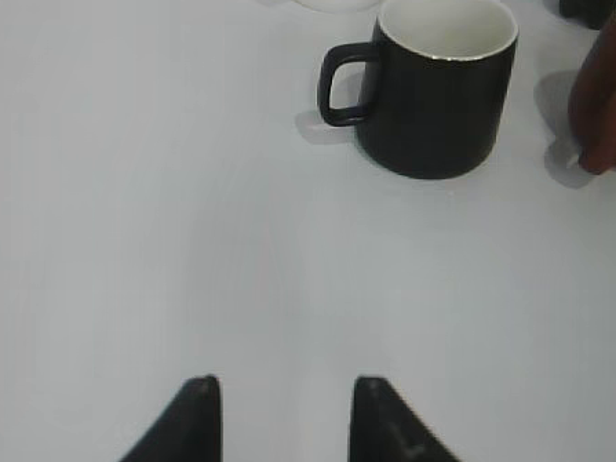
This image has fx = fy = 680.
I want to know how far the spot at (397, 425) is from the camera. [cm] Number only. 9.8
What's the depth to the black cup located at (437, 79) in cm? Number only. 38.2
Report the depth value at the spot at (4, 19). [cm] Number only. 53.5
Given the spot at (91, 90) and the spot at (2, 191), return the one closer to the camera. spot at (2, 191)
Which is closer to where the photo was taken from, the spot at (119, 86) or the spot at (13, 368)? spot at (13, 368)
Any idea how far the black cup located at (437, 79) is from the spot at (4, 19) in cm? Number only. 35.9
